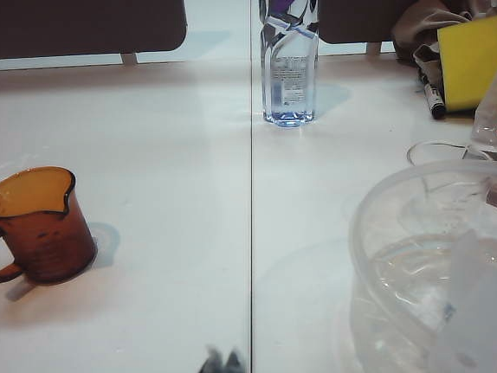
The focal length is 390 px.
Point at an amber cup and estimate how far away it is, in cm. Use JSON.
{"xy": [35, 227], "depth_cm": 24.3}
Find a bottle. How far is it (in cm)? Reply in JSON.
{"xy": [289, 61], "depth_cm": 40.8}
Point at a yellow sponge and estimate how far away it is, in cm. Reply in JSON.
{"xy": [473, 48], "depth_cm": 44.2}
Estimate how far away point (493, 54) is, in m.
0.43
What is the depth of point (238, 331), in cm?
23.8
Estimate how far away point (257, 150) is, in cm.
41.3
